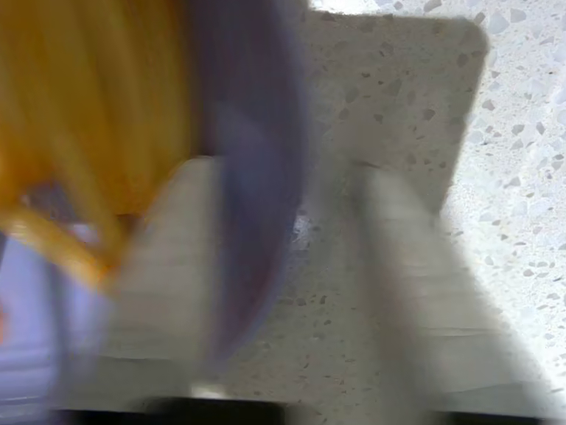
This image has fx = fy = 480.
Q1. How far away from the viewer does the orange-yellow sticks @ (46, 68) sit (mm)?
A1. 102 millimetres.

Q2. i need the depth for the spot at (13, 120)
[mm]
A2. 106 millimetres.

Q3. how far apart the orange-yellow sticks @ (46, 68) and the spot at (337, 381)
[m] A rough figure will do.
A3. 0.15 metres.

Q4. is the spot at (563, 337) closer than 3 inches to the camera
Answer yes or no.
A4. No.

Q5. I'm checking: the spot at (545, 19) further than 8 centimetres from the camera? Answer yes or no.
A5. Yes.

